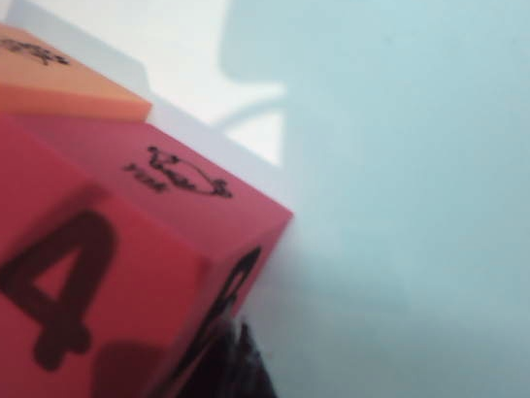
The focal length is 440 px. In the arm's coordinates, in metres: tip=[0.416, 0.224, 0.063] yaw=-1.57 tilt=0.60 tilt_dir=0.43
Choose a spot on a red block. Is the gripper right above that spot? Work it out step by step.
Red block: at (113, 245)
Spot straight below the gripper: (271, 299)
Offset right in the image ~ -0.011 m
Offset up in the image ~ 0.024 m
Image right, in the arm's axes = (cos(yaw), sin(yaw)) = (cos(-1.57), sin(-1.57)) = (0.001, -1.000)
Image up, in the arm's axes = (-sin(yaw), cos(yaw)) = (1.000, 0.001)
Move = offset right * image right + offset up * image up = -0.011 * (0.001, -1.000) + 0.024 * (1.000, 0.001) = (0.024, 0.011) m
New position = tip + move = (0.416, 0.224) + (0.024, 0.011) = (0.440, 0.235) m
Length of the move = sqrt(0.024**2 + 0.011**2) = 0.026 m
Lined up (within 0.02 m)? 0.026 >= 0.02, so no
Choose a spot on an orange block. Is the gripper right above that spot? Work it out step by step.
Orange block: at (16, 73)
Spot straight below the gripper: (271, 299)
Offset right in the image ~ -0.038 m
Offset up in the image ~ 0.054 m
Image right, in the arm's axes = (cos(yaw), sin(yaw)) = (cos(-1.57), sin(-1.57)) = (0.001, -1.000)
Image up, in the arm's axes = (-sin(yaw), cos(yaw)) = (1.000, 0.001)
Move = offset right * image right + offset up * image up = -0.038 * (0.001, -1.000) + 0.054 * (1.000, 0.001) = (0.054, 0.038) m
New position = tip + move = (0.416, 0.224) + (0.054, 0.038) = (0.470, 0.262) m
Length of the move = sqrt(0.054**2 + 0.038**2) = 0.066 m
Lined up (within 0.02 m)? 0.066 >= 0.02, so no
